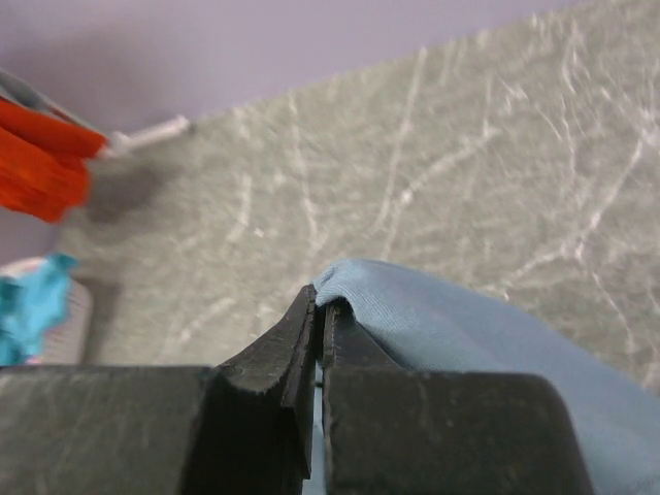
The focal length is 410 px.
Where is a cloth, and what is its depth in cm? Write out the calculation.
Position in the image: (33, 298)
Edge pixels: (38, 268), (38, 357)
Span in pixels = 357 - 268 = 89 px
True span ≈ 13.8 cm
Distance from the camera = focal length · true span / span in pixels = 410 · 13.8 / 89 = 63.6 cm
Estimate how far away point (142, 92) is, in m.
0.76
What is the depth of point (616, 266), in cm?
41.8
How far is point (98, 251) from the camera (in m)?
0.77
